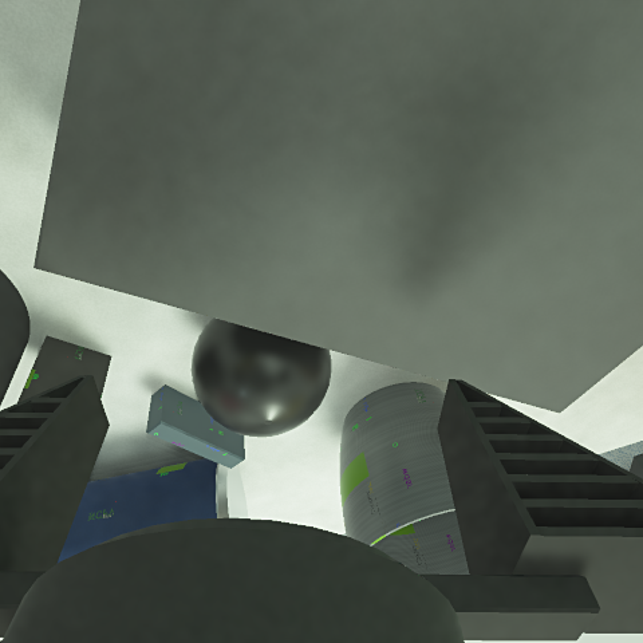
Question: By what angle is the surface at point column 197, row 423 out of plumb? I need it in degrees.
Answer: Approx. 0 degrees.

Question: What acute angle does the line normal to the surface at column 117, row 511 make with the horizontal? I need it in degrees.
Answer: Approx. 4 degrees.

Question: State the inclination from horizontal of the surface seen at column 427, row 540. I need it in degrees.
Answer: Approx. 87 degrees.

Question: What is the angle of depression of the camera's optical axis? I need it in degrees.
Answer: Approx. 48 degrees.

